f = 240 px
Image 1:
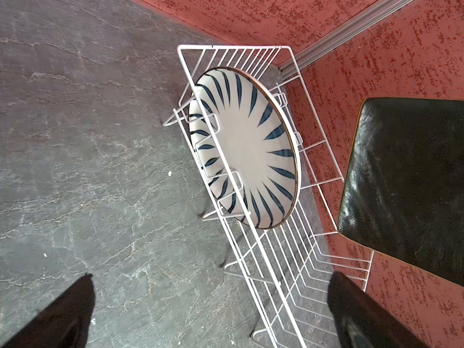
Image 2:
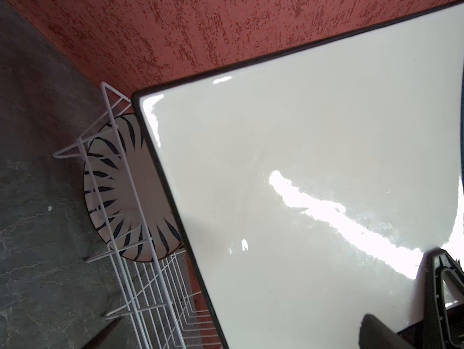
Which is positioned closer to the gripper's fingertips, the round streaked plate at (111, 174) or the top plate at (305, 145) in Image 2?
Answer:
the top plate
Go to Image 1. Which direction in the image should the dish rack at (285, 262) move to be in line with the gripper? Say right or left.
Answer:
left
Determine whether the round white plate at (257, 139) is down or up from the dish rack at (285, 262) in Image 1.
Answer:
up
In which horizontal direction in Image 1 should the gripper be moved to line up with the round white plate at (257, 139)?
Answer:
right
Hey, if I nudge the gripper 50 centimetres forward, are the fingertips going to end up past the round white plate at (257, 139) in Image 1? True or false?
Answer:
true
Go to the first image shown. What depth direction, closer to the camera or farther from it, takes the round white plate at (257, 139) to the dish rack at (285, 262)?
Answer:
farther
